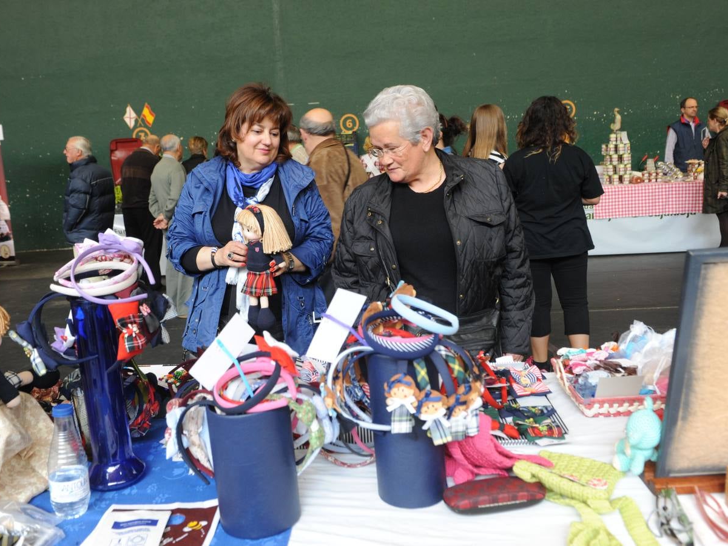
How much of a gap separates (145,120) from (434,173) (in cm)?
830

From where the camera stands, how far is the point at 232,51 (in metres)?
9.00

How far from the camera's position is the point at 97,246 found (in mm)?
1314

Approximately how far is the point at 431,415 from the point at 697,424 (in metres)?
0.46

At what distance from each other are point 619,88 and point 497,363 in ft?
26.5

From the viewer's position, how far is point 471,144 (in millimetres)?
3583

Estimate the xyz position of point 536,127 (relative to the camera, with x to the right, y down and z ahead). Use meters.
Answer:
(0.83, -0.70, 3.06)

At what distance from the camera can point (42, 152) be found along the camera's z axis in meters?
9.40

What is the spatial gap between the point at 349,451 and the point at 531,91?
834 centimetres

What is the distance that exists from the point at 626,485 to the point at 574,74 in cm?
847

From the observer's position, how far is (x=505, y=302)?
195 cm

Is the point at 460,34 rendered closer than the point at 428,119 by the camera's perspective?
No

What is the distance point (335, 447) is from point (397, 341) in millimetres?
383

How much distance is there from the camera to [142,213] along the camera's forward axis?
6104 millimetres

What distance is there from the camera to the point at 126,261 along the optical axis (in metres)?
1.36

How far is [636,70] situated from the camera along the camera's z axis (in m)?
8.61

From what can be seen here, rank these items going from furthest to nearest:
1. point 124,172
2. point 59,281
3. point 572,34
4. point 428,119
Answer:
point 572,34, point 124,172, point 428,119, point 59,281

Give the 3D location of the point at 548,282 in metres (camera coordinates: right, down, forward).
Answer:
(0.91, 0.05, 3.13)

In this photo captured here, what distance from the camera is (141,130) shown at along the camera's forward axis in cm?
925

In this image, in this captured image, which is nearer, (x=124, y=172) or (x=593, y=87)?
(x=124, y=172)

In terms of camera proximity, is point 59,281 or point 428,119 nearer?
point 59,281

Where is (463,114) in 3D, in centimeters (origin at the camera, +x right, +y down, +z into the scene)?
(139, -223, 891)

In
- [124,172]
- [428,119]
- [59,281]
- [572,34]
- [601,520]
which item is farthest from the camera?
[572,34]
